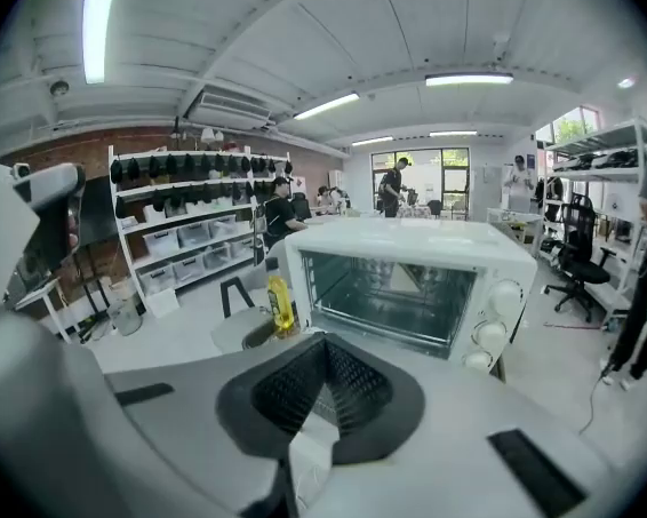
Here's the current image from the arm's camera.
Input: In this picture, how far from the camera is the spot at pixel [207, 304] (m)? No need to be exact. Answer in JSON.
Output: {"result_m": 1.8}
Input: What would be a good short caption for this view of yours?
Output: Gripper facing a white toaster oven in a busy workshop
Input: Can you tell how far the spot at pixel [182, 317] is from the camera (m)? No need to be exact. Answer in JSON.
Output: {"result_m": 1.6}
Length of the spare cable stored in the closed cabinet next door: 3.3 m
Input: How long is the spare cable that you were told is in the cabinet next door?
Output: 3.3 m
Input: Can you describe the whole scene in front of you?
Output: I'm looking across a bright indoor workspace, with a white toaster oven in front of my gripper and a bottle of yellow liquid beside it. Behind them are white shelves holding clear bins and rows of dark items, and several people are around the room. There's an office chair on the right and windows at the back.
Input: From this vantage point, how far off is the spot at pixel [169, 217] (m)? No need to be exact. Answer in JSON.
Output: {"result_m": 1.8}
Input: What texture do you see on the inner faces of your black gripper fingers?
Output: A grid-like mesh of small holes
